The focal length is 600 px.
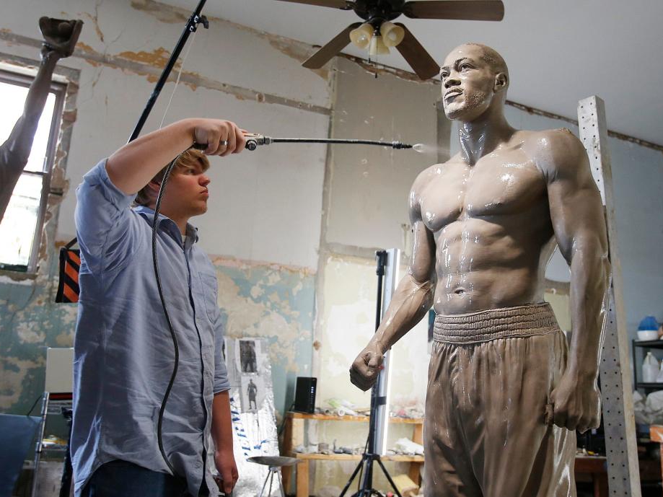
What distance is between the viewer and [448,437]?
1545 mm

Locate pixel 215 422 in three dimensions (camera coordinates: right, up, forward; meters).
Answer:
(-0.35, -0.53, 1.82)

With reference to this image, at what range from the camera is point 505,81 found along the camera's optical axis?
1732 mm

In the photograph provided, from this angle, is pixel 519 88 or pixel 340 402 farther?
pixel 519 88

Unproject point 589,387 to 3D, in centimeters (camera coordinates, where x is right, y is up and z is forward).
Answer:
(60, -32, 139)

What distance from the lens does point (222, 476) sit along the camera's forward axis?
1744 mm

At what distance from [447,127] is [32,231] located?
12.5 feet

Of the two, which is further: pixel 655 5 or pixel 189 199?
pixel 655 5

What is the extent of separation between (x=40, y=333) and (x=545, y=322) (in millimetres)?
3599

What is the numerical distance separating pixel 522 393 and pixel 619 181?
20.3ft

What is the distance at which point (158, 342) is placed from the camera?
4.86ft

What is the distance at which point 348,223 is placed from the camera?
17.4 ft

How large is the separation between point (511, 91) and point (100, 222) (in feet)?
18.8

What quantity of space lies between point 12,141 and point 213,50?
3.01 m

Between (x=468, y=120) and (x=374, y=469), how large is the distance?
3.88 m

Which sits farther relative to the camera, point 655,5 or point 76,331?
point 655,5

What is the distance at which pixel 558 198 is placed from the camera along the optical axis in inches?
59.0

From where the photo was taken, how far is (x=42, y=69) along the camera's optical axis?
221 cm

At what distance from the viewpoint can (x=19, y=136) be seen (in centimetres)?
233

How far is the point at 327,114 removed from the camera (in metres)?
5.41

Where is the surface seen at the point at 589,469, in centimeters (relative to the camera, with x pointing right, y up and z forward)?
(208, -179, 484)

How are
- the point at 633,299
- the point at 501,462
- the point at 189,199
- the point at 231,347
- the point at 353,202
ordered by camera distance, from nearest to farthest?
the point at 501,462, the point at 189,199, the point at 231,347, the point at 353,202, the point at 633,299

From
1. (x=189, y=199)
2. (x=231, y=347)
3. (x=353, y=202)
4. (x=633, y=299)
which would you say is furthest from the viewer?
(x=633, y=299)
